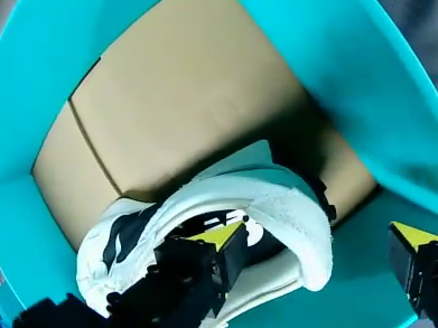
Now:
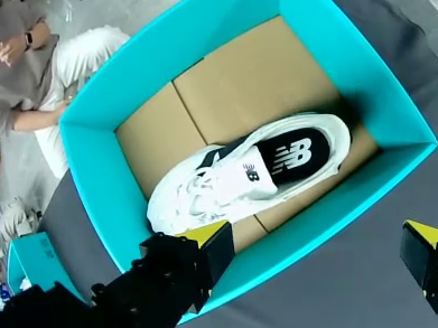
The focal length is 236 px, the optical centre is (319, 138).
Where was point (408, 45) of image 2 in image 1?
[422, 13]
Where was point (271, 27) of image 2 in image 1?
out of view
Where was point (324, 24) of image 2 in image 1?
out of view
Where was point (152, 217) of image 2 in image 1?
[87, 297]
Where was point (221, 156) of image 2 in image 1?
[122, 250]
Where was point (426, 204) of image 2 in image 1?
hidden
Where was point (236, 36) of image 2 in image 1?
[144, 13]
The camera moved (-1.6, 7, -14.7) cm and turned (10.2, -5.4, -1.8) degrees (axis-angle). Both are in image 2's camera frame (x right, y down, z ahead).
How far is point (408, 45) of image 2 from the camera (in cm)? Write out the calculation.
In image 1: (422, 13)
Lens distortion: too large to triangulate
Depth by eye ≈ 38.6 cm
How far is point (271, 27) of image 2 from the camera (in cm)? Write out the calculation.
In image 1: out of view, so can't triangulate
Depth by eye ≈ 34.9 cm
